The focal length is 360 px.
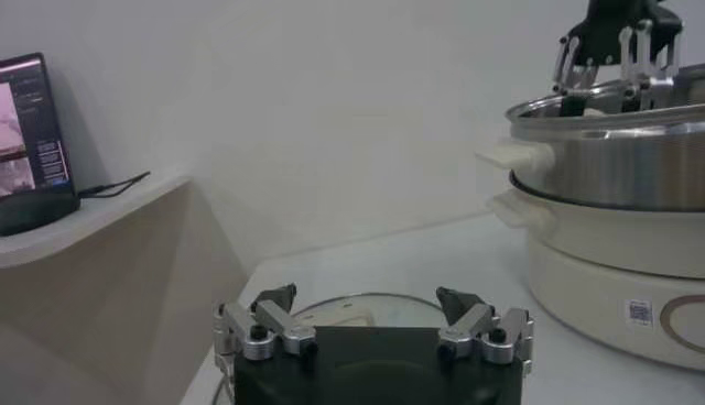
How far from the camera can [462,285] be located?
1.615ft

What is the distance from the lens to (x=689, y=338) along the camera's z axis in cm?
28.3

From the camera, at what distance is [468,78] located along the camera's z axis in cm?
62.3

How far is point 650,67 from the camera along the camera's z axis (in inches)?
11.03

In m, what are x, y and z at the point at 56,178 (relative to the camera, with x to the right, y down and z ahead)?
(-0.509, -0.043, 0.614)

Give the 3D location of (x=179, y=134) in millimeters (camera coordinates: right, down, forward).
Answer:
(-319, -126, 656)

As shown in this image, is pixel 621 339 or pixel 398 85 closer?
pixel 621 339

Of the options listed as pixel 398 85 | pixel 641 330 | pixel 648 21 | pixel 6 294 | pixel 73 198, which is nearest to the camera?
pixel 648 21

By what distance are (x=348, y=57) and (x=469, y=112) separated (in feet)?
0.763

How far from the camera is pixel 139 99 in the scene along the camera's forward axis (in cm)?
63.9

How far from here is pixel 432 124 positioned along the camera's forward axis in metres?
0.647

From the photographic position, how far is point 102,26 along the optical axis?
1.987 ft

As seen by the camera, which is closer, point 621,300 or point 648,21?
point 648,21

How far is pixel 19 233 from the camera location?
1.448 feet

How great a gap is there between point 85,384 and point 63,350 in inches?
3.78

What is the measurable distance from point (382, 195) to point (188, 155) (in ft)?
1.205

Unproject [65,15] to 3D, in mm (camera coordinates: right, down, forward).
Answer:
(-484, -315, 602)

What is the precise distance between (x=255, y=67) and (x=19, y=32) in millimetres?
401

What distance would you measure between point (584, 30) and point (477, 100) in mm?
303

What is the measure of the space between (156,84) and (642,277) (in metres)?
0.726

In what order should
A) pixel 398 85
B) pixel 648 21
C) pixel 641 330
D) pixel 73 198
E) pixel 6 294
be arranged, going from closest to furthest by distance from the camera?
1. pixel 648 21
2. pixel 641 330
3. pixel 73 198
4. pixel 398 85
5. pixel 6 294

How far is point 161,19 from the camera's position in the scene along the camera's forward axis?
0.601 meters

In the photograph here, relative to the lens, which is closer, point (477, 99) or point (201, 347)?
point (477, 99)
